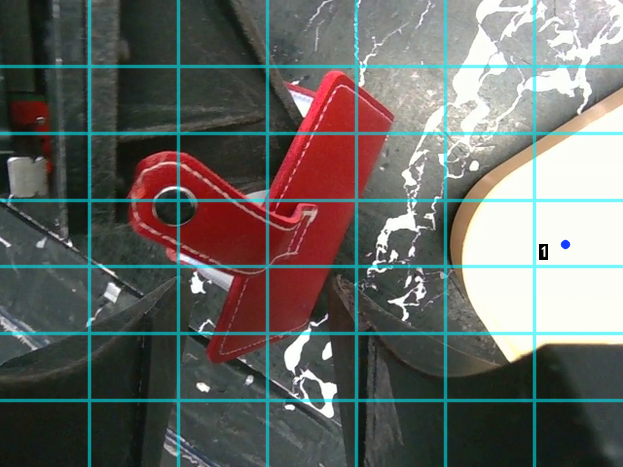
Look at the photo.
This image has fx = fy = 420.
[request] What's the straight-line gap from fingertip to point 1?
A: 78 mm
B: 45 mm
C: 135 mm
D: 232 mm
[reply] C
